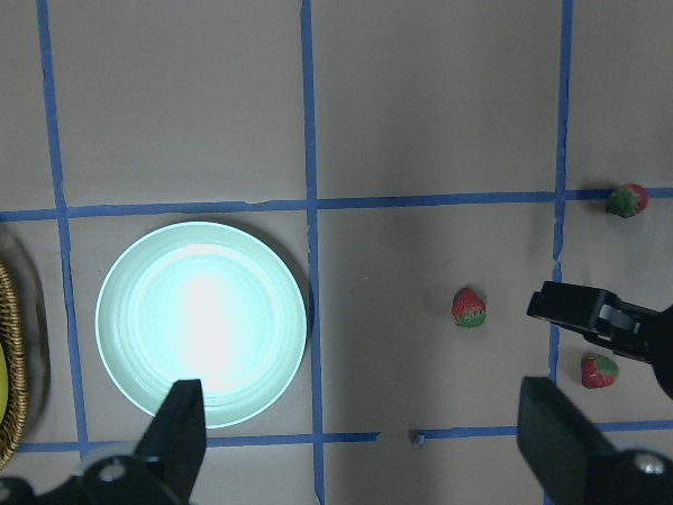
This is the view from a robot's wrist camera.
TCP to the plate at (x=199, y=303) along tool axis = 33.5 cm
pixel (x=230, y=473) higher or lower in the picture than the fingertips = lower
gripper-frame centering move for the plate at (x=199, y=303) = 13.7 cm to the left and 6.6 cm down
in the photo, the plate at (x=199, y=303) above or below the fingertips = above
